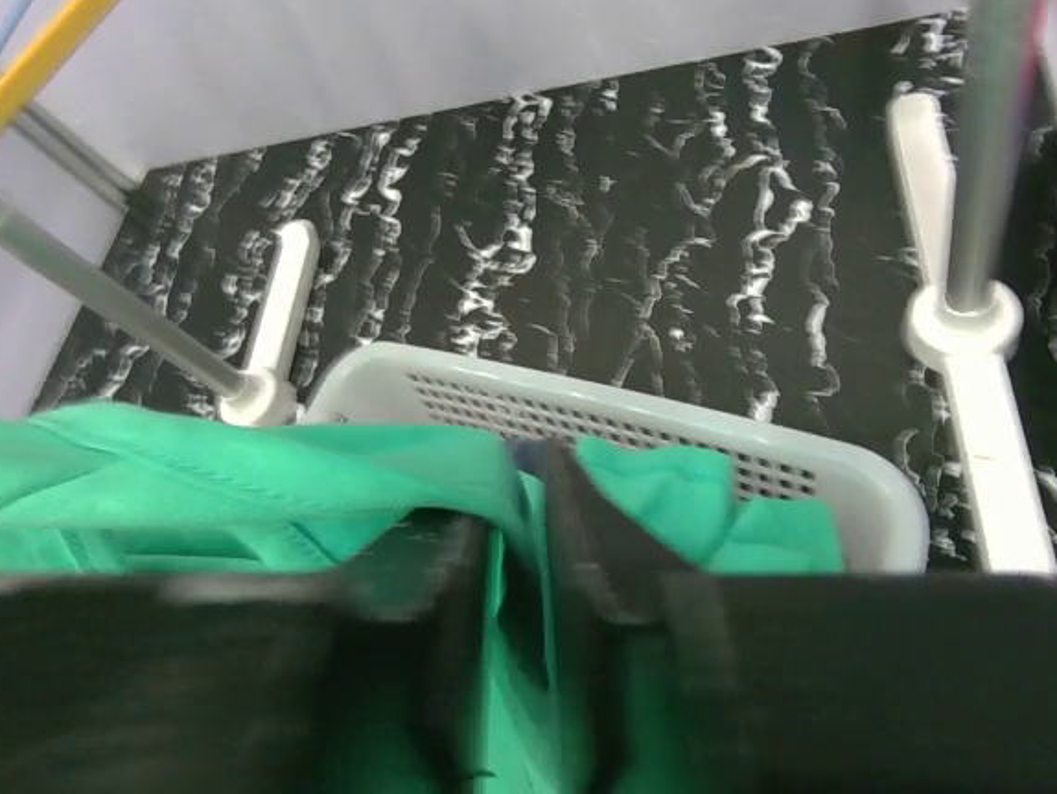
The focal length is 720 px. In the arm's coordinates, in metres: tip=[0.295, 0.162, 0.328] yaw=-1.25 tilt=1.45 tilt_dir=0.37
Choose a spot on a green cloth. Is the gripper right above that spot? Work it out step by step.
Green cloth: at (297, 481)
Spot straight below the gripper: (732, 681)
Error right in the image ≈ -0.023 m
Error up in the image ≈ -0.018 m (measured in the arm's xy plane; from this camera angle, the point appears above the landing spot)
Image right, in the arm's axes = (cos(yaw), sin(yaw)) = (cos(-1.25), sin(-1.25)) = (0.315, -0.949)
Image up, in the arm's axes = (-sin(yaw), cos(yaw)) = (0.949, 0.315)
Move = error right · image right + error up · image up = -0.023 · (0.315, -0.949) + (-0.018) · (0.949, 0.315) = (-0.024, 0.016) m
Target = tip + move = (0.295, 0.162) + (-0.024, 0.016) = (0.271, 0.178) m
Distance to move = √((-0.024)² + 0.016²) = 0.029 m
Lined up (within 0.02 m)? 0.029 ≥ 0.02, so no
